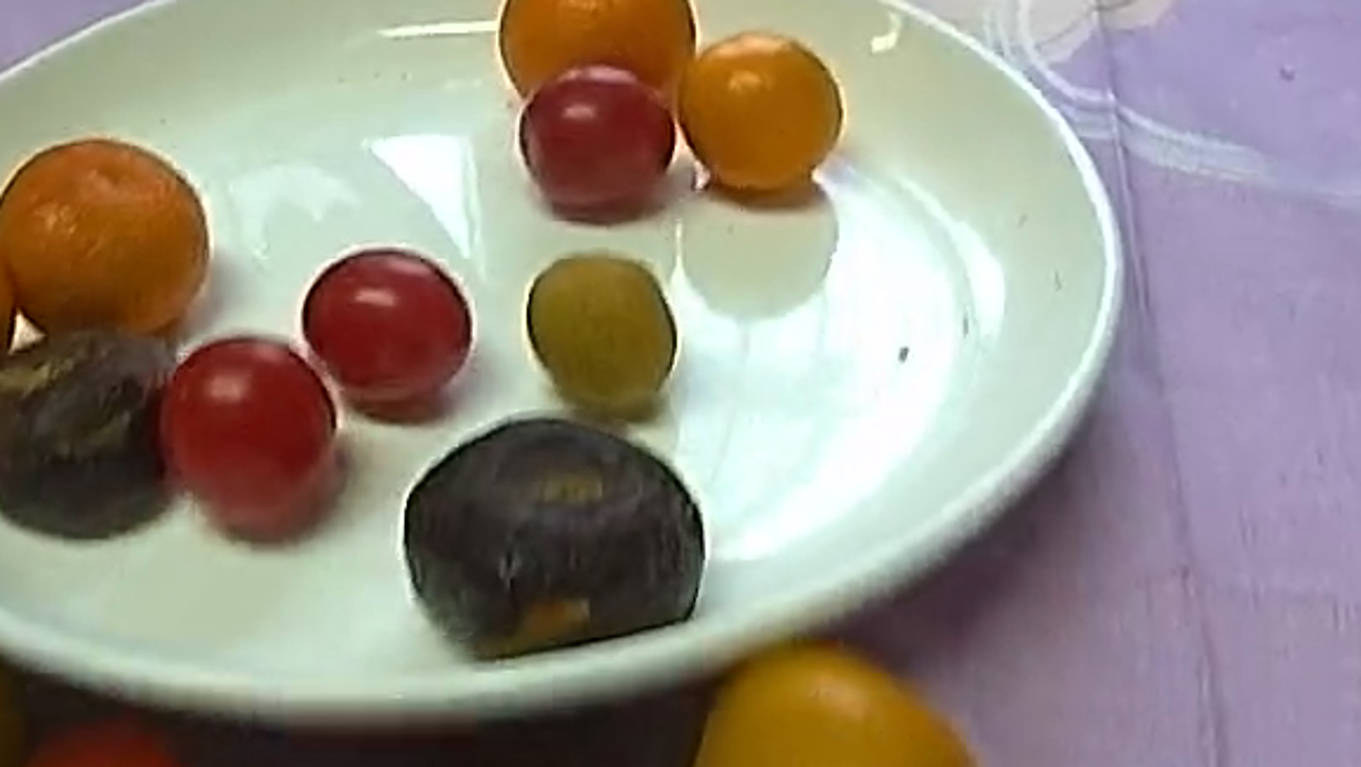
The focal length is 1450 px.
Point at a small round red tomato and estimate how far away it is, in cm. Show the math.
Location: (247, 412)
Opposite edges: (249, 337), (249, 535)
Apparent span = 535 − 337 = 198 px
Real span ≈ 3.3 cm
Depth = focal length × real span ÷ apparent span = 1450 × 3.3 ÷ 198 = 24.2 cm
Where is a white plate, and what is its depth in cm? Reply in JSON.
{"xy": [889, 358], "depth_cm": 26.2}
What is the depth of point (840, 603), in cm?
18.5
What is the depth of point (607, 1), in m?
0.312
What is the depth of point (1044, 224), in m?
0.262
